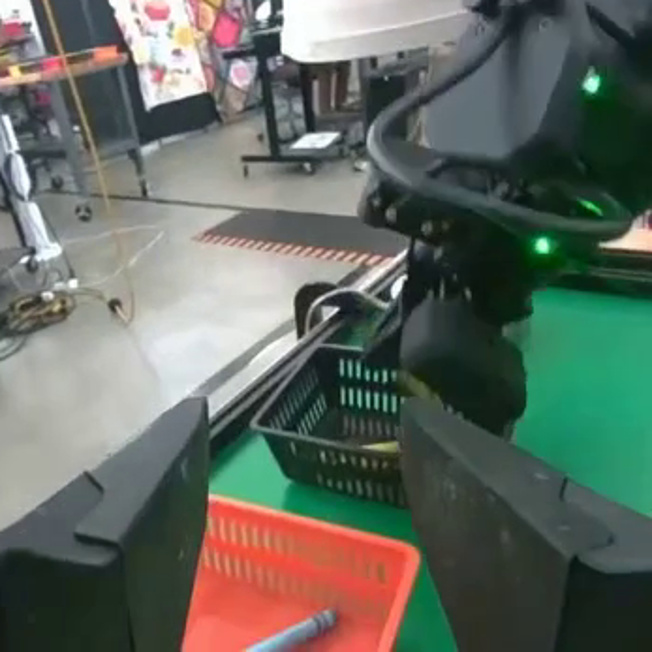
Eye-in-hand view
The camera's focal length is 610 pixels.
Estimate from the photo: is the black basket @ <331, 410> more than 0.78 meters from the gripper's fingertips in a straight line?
no

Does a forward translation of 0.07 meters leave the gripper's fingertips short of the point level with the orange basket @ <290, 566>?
yes

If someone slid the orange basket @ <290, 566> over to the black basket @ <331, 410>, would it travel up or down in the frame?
up

